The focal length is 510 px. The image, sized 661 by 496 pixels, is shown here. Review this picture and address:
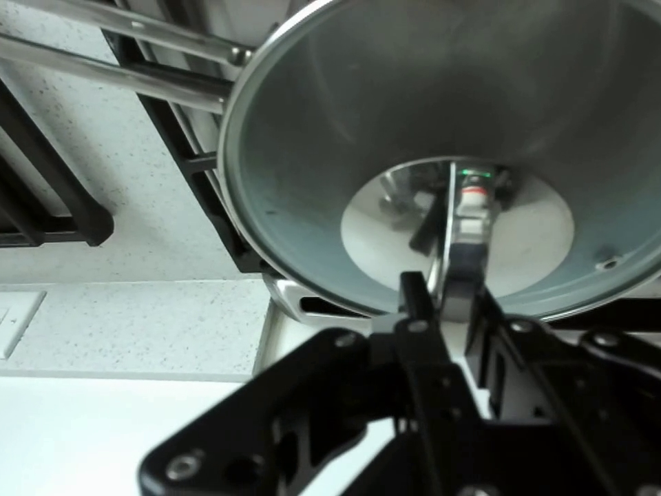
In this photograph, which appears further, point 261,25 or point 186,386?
point 186,386

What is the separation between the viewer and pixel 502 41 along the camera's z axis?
0.144m

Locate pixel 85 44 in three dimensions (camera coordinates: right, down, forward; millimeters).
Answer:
(-154, -128, 323)

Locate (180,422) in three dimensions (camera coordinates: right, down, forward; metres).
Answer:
(-0.130, 0.152, 0.442)

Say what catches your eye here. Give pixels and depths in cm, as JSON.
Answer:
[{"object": "upright metal handle", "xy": [460, 269], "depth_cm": 15.4}, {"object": "lid", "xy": [299, 173], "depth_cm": 18.2}]

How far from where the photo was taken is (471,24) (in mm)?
142

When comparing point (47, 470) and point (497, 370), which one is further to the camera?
point (47, 470)

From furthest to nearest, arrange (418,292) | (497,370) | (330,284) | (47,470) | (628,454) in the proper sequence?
(47,470) > (330,284) > (418,292) > (497,370) > (628,454)

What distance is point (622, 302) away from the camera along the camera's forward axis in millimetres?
376

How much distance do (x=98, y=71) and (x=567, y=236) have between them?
0.550 ft

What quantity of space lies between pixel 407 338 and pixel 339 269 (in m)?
0.082

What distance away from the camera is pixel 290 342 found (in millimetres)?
477

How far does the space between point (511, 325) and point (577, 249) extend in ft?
0.253

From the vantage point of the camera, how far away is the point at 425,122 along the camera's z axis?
16.2cm

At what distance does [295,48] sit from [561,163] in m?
0.094

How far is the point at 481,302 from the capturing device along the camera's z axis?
5.57 inches

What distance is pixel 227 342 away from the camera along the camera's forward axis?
468 mm

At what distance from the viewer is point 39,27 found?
0.318 metres
